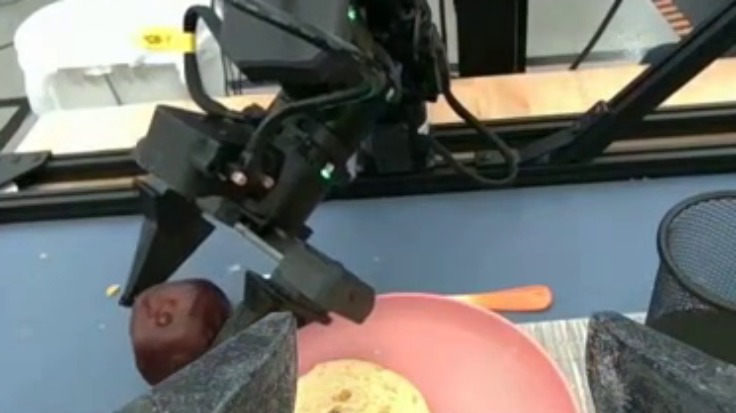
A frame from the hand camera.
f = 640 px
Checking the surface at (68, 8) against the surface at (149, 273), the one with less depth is the surface at (149, 273).
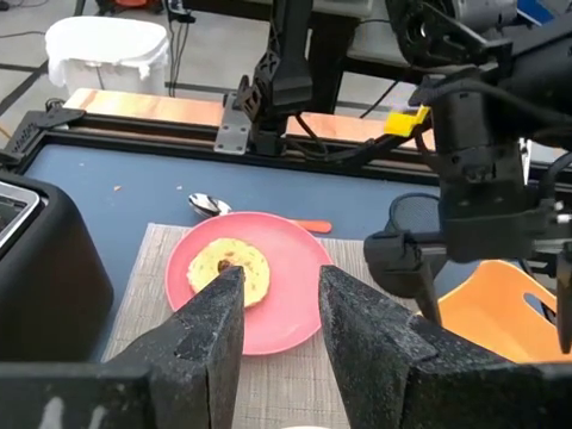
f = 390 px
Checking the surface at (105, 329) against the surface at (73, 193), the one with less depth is the surface at (105, 329).
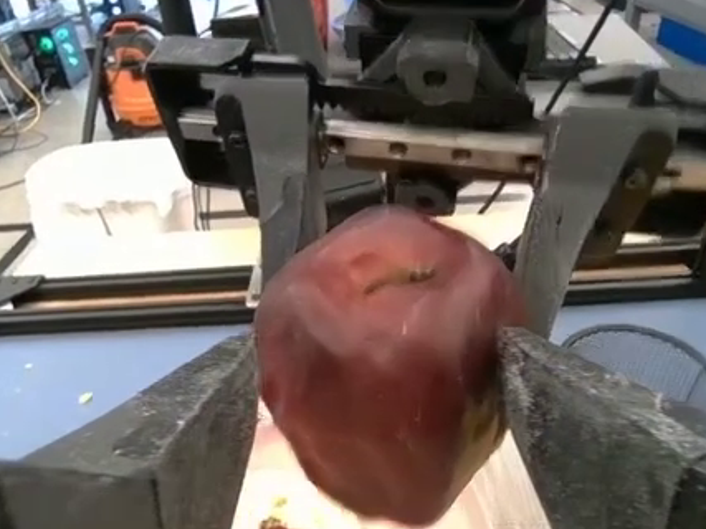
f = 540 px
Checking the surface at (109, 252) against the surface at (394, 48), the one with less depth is the surface at (394, 48).
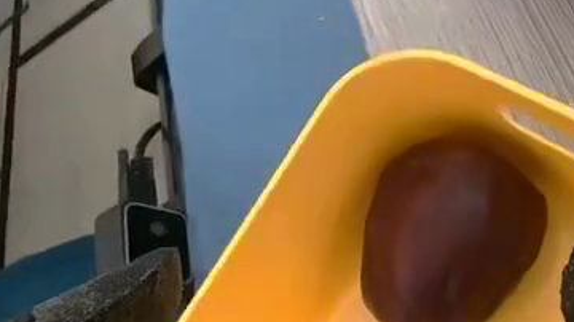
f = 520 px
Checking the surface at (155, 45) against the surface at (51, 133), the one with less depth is the surface at (155, 45).
